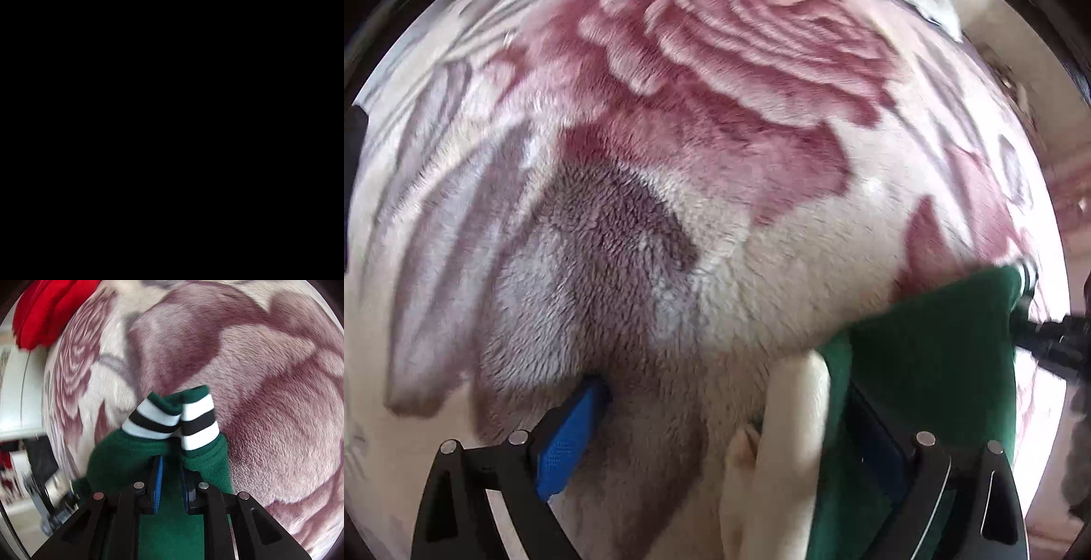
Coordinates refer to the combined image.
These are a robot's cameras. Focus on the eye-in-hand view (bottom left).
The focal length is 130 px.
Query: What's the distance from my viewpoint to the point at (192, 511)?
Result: 6.8 cm.
